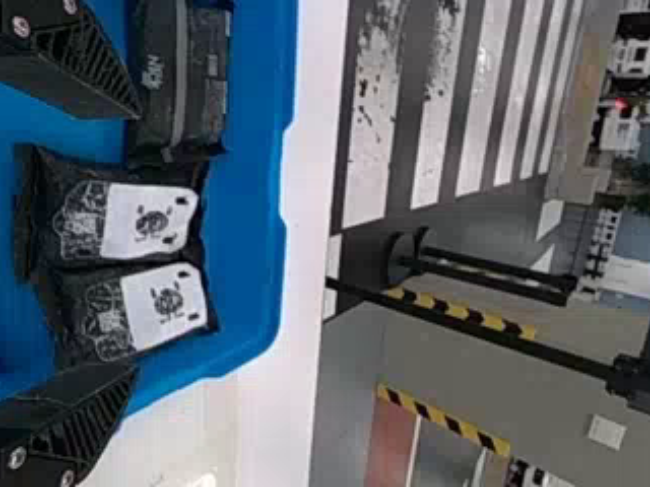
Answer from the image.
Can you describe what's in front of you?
I'm looking into a tray holding a few dark packages, with my two black gripper fingers at the edge of the view. Beyond the tray is a floor with painted white stripes, a black stand or post and some yellow-and-black hazard tape. The view appears turned on its side.
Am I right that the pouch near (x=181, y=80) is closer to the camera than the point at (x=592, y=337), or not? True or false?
True.
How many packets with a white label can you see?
I can see two packets with a white label.
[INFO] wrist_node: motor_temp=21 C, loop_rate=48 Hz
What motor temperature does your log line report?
21 C
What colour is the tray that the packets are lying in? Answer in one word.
Blue
